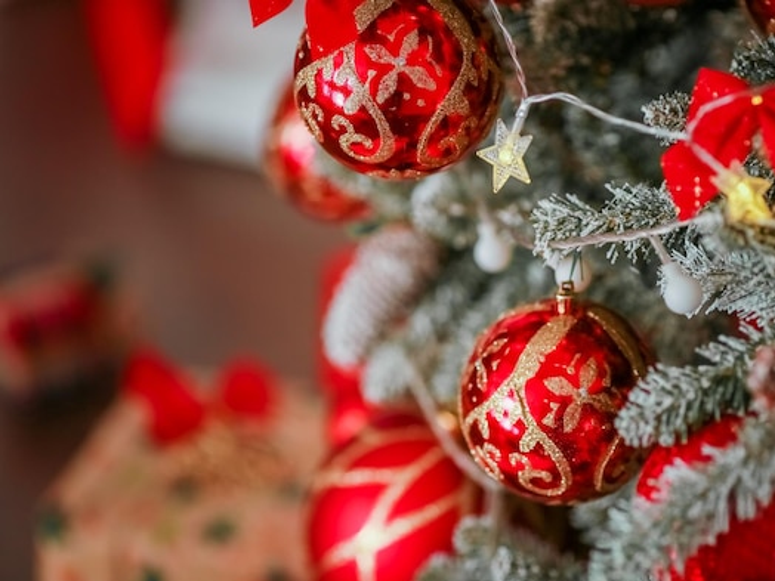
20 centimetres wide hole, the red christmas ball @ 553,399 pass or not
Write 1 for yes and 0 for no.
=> 1
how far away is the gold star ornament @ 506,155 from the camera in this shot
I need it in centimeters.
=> The gold star ornament @ 506,155 sits about 70.7 centimetres away.
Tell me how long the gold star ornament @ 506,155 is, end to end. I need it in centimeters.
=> 2.9 centimetres or so.
